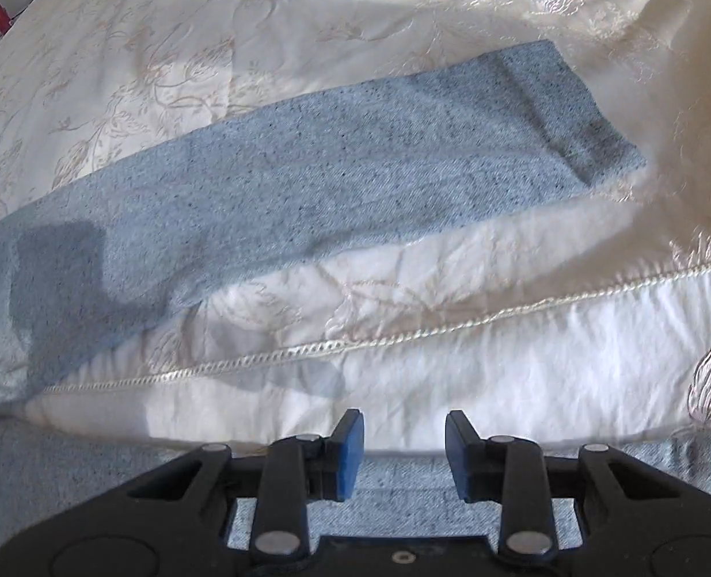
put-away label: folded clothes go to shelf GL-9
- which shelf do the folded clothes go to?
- they go to shelf GL-9.
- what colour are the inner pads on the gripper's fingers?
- the inner pads look blue.
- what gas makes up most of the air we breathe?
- nitrogen
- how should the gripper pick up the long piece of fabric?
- pinch an edge and lift gently
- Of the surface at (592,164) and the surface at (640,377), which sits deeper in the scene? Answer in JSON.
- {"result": "surface at (592,164)"}
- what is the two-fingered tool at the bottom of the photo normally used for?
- it's used for gripping and picking things up.
